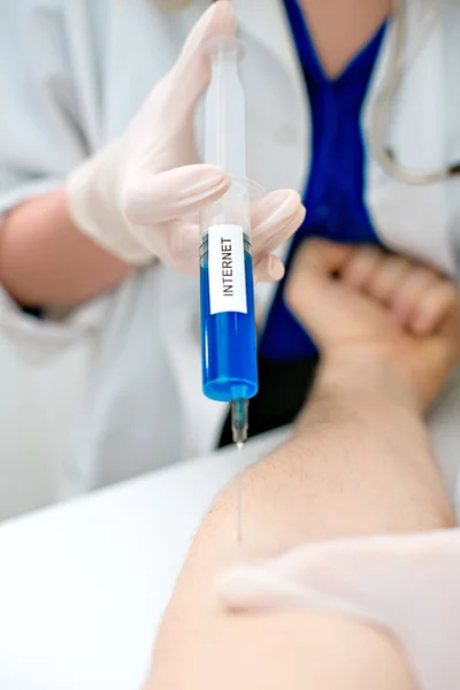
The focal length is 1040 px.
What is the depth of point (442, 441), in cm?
59.7
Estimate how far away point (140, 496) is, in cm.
55.5
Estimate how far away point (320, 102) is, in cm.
62.4
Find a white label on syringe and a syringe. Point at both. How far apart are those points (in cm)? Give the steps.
White label on syringe: pixel (227, 269), depth: about 41.7 cm
Syringe: pixel (228, 247), depth: about 42.4 cm
Difference across the image: about 0.9 cm
Depth difference = 42.4 - 41.7 = 0.7 cm
Total distance = sqrt(difference across the image^2 + depth difference^2) = sqrt(0.9^2 + 0.7^2) = 1.1 cm
